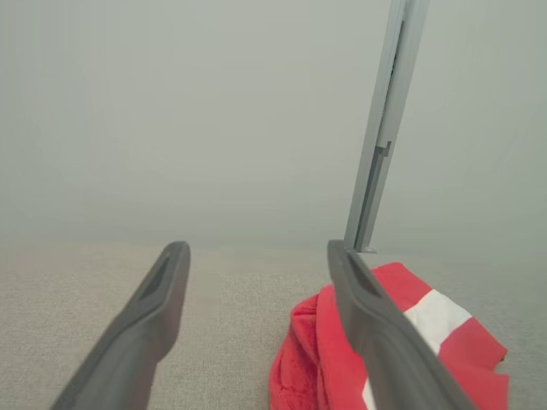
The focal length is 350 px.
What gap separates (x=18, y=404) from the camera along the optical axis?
22.0 centimetres

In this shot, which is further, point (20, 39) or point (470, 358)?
point (20, 39)

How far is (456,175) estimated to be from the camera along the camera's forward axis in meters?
0.814

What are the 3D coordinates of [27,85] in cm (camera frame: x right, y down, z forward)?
(-45.4, -22.2, 63.0)

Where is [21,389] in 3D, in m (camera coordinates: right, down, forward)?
(-0.181, 0.132, 0.231)

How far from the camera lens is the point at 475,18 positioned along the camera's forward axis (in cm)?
70.3

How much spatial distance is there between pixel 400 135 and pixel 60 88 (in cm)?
68.8

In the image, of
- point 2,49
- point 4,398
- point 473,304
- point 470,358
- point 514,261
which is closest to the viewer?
point 4,398

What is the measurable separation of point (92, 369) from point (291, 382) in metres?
0.202

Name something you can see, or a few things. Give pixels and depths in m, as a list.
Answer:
- garment [308,359]: 0.255 m

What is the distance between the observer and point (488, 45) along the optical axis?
2.371 ft

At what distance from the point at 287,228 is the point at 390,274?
18.51 inches

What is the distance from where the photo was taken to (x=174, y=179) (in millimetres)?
725

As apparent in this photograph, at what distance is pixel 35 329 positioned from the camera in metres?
0.287

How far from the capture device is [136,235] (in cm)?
75.3

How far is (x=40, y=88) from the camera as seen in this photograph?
2.082 ft

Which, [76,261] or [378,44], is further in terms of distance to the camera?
[378,44]

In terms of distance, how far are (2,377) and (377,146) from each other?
2.414ft
